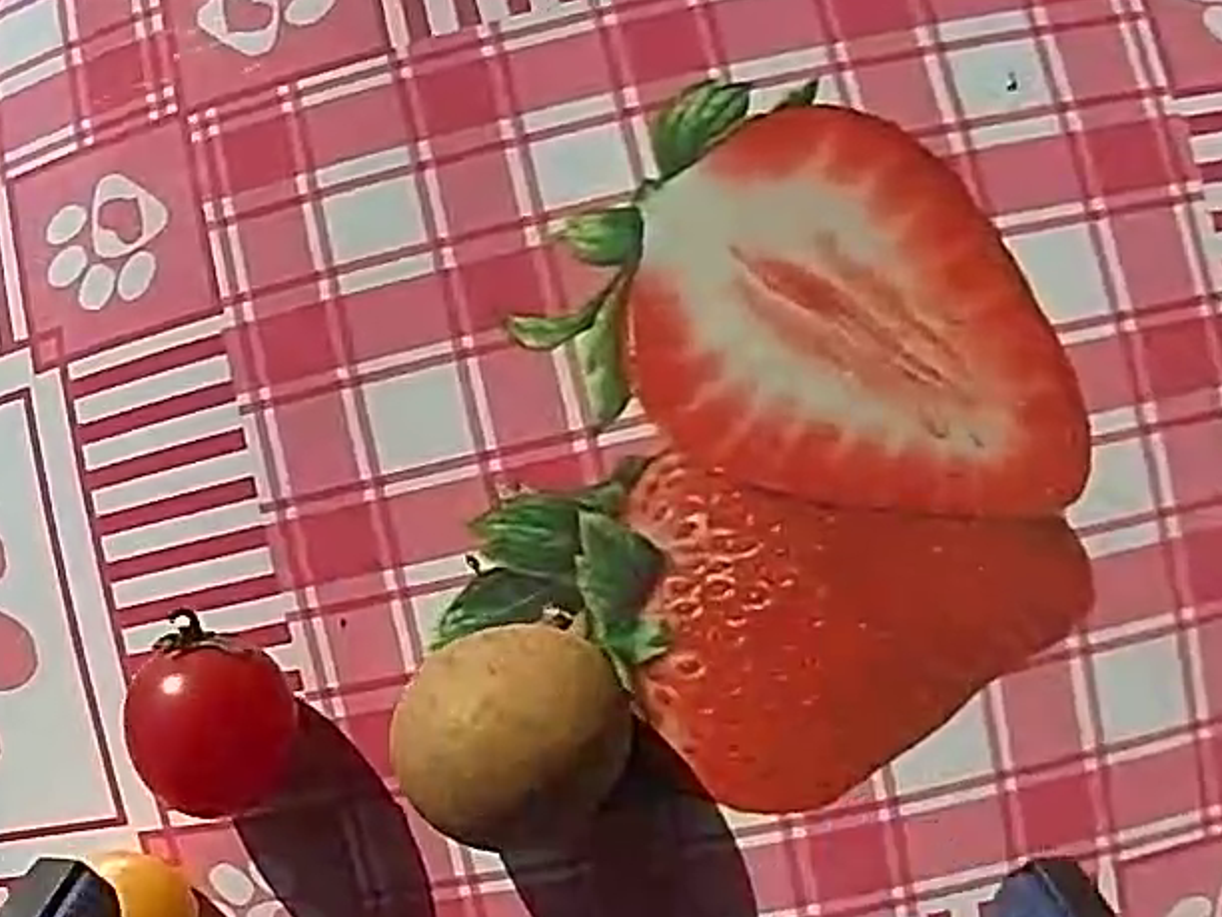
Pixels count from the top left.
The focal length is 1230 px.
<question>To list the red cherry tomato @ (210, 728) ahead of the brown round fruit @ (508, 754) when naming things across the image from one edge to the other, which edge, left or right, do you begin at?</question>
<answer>Left</answer>
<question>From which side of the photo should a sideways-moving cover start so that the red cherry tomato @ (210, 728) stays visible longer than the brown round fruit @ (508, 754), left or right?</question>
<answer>Right</answer>
